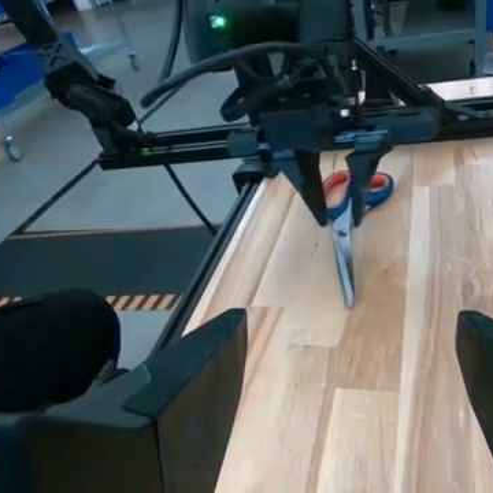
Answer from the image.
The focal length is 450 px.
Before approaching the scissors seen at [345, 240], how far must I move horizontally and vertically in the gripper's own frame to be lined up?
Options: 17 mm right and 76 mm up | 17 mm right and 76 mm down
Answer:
17 mm right and 76 mm down
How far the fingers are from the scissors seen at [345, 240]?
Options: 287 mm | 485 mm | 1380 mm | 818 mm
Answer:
287 mm
